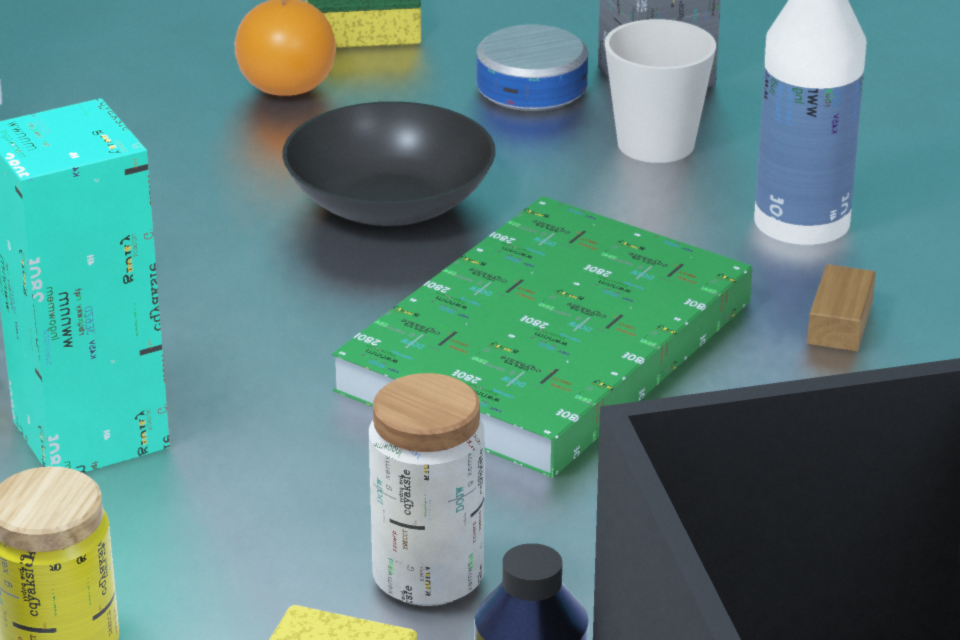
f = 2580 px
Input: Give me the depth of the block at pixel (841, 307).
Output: From where the picture was taken, the block at pixel (841, 307) is about 1.67 m away.
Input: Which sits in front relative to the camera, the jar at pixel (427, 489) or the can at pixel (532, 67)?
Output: Of the can at pixel (532, 67) and the jar at pixel (427, 489), the one nearer the lens is the jar.
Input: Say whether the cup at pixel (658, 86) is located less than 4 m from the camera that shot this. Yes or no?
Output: Yes
